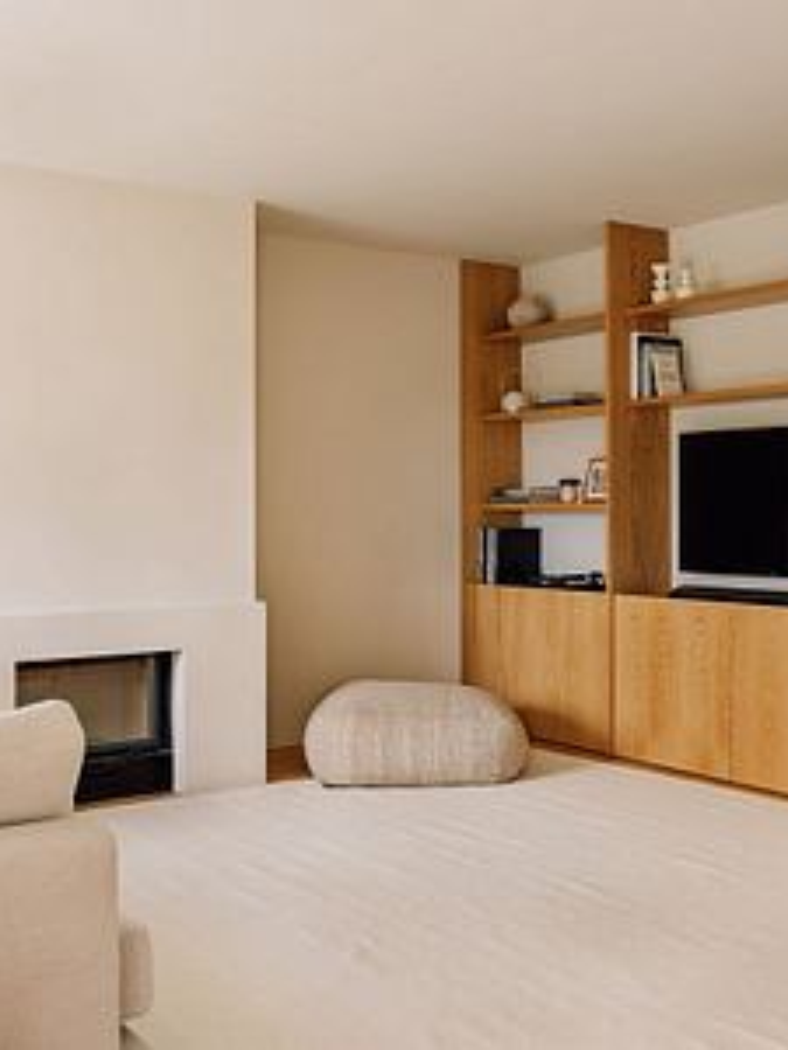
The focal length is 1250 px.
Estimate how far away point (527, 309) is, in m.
6.609
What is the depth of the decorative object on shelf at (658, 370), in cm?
592.2
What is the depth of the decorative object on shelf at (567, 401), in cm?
639.8
